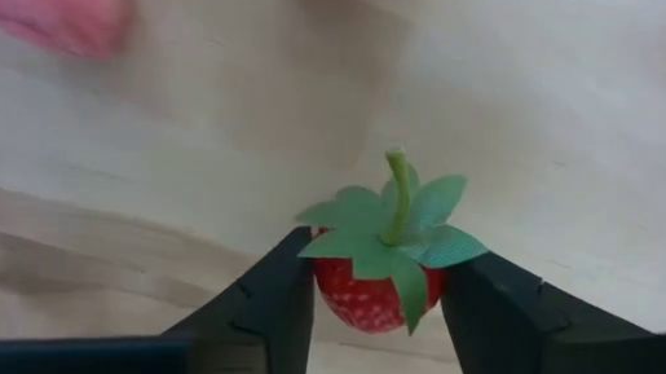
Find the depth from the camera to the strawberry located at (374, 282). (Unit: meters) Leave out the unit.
0.091
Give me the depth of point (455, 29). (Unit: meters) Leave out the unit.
0.101
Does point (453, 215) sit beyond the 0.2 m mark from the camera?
No.
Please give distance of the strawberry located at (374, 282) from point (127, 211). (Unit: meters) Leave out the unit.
0.070
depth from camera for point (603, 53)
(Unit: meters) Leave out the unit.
0.104
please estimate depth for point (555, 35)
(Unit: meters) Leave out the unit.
0.102
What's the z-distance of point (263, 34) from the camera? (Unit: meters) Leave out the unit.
0.101
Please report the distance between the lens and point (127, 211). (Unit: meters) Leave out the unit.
0.115
